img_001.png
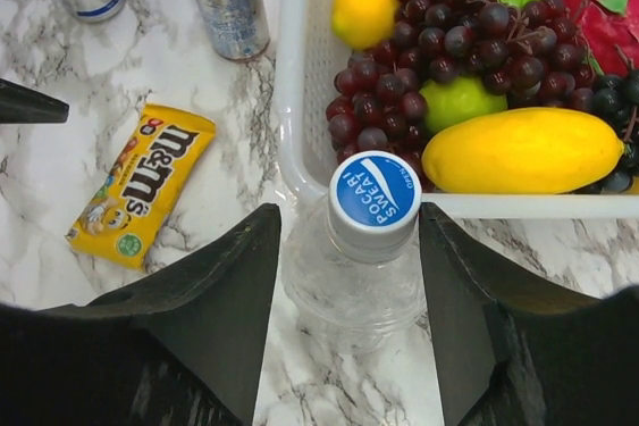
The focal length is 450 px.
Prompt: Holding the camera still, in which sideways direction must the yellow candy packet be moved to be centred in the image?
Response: Right

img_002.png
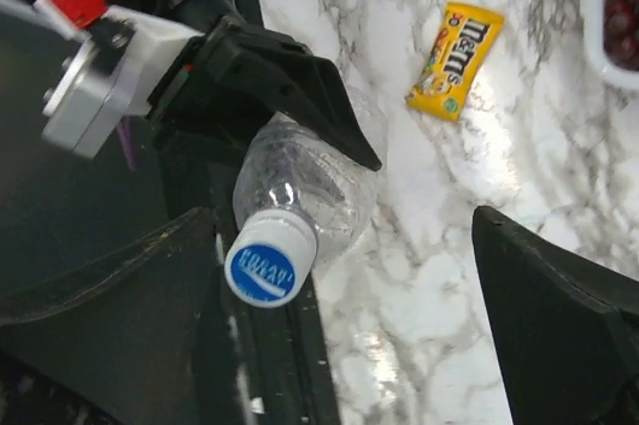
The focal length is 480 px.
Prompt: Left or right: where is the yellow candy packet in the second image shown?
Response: Right

